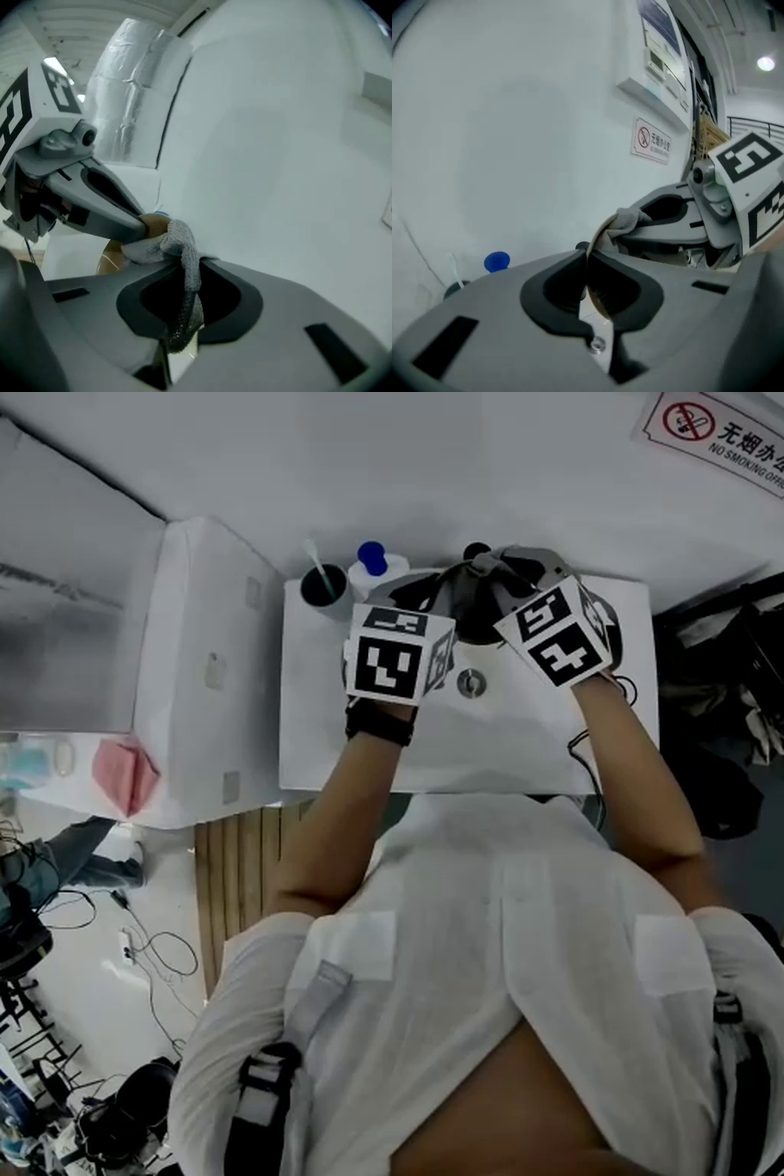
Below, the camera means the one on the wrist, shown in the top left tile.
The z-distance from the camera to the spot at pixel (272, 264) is 16.2 centimetres.
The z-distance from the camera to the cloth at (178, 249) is 9.5 centimetres.
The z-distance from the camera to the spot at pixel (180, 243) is 9.4 centimetres.
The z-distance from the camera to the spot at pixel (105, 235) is 8.4 centimetres.
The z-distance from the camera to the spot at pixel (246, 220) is 21.0 centimetres.
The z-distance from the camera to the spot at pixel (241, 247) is 21.2 centimetres.
